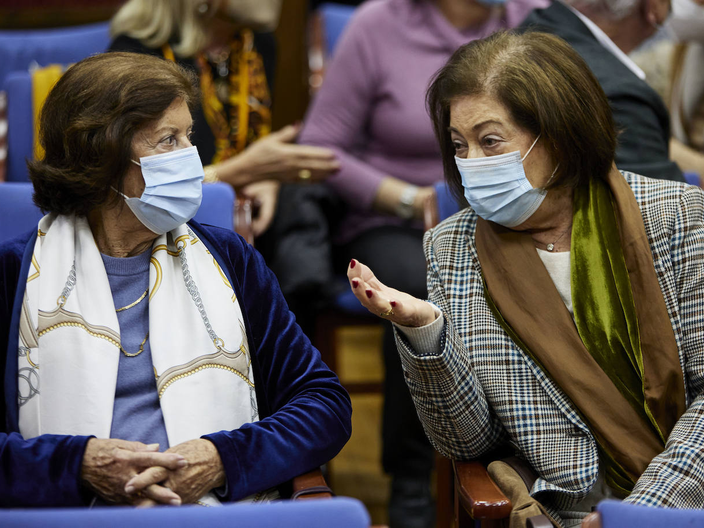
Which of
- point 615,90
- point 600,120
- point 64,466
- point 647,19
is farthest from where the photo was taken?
point 647,19

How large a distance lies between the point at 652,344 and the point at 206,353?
89 cm

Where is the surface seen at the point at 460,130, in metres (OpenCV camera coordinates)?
(0.23, -0.28, 3.64)

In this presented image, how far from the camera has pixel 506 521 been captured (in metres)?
3.18

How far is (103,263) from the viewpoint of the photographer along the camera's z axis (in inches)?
135

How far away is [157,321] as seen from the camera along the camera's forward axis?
10.9 ft

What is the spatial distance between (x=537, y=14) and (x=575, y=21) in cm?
22

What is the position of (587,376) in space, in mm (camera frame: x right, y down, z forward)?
(470, 225, 3450)

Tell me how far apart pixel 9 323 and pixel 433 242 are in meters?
1.07

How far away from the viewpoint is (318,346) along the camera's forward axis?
580cm

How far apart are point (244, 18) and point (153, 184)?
279 centimetres

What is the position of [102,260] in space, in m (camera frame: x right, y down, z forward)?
(-0.50, -0.01, 3.44)

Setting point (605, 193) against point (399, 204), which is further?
point (399, 204)

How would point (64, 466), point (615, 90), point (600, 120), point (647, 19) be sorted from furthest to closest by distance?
point (647, 19)
point (615, 90)
point (600, 120)
point (64, 466)

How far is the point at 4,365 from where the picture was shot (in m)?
3.23

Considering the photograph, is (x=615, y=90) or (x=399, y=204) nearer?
(x=615, y=90)

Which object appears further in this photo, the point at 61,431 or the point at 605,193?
the point at 605,193

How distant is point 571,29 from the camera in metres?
4.66

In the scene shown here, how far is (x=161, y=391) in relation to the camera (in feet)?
10.7

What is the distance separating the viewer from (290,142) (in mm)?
6086

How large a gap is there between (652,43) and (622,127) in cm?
269

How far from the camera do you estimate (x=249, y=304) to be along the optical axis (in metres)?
3.54

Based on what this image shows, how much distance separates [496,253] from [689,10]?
86.2 inches
